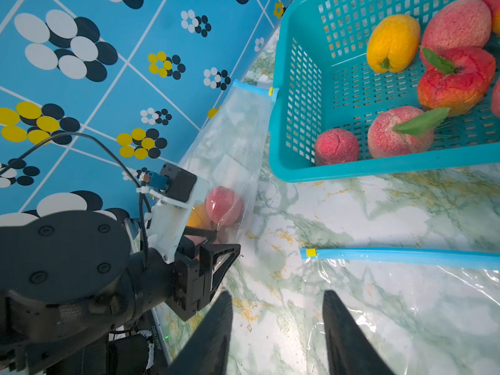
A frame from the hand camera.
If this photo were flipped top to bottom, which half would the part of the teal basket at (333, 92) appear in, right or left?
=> Right
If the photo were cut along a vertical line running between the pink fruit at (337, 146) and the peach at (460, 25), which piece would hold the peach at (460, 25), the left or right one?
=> Right
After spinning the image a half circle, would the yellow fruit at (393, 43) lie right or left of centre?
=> Left
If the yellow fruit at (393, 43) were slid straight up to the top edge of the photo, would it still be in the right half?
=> Yes
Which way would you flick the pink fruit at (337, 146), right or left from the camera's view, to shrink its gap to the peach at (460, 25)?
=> Right
